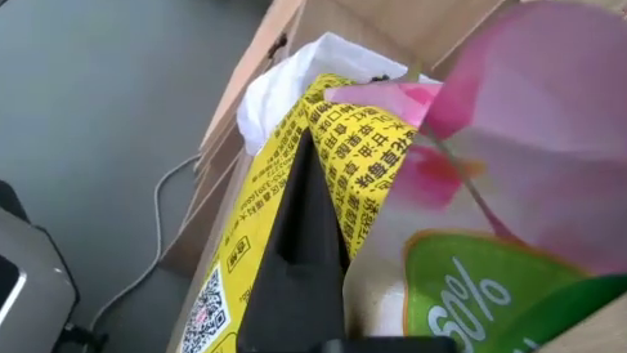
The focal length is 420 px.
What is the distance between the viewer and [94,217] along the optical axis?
1.072 meters

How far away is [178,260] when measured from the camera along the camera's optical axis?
3.602ft

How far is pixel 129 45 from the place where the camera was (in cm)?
144.3

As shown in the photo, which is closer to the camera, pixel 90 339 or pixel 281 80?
pixel 281 80

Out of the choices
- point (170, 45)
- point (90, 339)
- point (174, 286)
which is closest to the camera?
point (90, 339)

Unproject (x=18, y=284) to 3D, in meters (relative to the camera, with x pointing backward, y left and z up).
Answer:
(-0.717, 0.506, -0.184)

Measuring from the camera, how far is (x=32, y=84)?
3.803 ft

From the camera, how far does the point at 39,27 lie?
49.77 inches

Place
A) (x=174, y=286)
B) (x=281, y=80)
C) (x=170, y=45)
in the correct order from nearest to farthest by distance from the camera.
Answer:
(x=281, y=80), (x=174, y=286), (x=170, y=45)

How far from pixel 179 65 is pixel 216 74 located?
15.1 cm

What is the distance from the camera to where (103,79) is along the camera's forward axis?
4.290 ft

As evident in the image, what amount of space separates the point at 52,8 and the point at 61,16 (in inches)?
1.42

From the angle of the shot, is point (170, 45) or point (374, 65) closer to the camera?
point (374, 65)

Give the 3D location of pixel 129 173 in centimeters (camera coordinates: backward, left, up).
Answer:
(-119.2, 52.7, 1.0)

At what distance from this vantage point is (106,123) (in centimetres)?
123.2

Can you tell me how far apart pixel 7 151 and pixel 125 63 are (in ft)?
1.645

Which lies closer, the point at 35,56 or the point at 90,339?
the point at 90,339

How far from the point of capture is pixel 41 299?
2.374 feet

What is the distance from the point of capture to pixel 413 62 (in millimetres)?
916

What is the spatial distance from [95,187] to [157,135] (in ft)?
0.895

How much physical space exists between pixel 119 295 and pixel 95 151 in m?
0.417

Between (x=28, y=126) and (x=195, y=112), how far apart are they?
508 millimetres

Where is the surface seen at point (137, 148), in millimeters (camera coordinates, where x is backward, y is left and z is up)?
(-1249, 530, 84)
